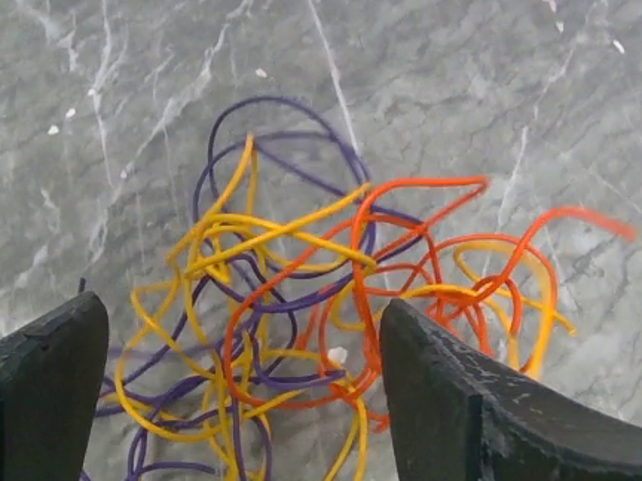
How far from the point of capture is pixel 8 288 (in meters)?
0.22

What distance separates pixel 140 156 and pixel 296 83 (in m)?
0.08

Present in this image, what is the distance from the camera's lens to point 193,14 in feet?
0.96

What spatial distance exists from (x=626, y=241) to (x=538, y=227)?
4.0cm

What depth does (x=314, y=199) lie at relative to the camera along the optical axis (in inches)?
10.41

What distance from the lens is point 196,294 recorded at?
0.773ft

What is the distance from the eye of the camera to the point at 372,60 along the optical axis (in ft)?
0.99

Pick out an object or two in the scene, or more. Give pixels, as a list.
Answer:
- cables (293, 306)

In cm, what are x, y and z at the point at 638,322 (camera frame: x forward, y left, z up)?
(27.1, -12.8, -3.3)

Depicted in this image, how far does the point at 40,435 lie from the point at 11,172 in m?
0.17

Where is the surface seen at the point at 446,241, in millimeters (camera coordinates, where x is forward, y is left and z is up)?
(269, -51, 0)

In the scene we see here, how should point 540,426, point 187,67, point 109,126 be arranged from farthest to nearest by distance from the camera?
point 187,67 > point 109,126 > point 540,426

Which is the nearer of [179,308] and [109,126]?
[179,308]

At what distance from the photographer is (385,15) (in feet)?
1.04

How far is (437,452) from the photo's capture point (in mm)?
105

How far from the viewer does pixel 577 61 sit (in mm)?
329

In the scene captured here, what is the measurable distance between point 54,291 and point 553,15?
28.0 cm

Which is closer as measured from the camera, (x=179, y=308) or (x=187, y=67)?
(x=179, y=308)
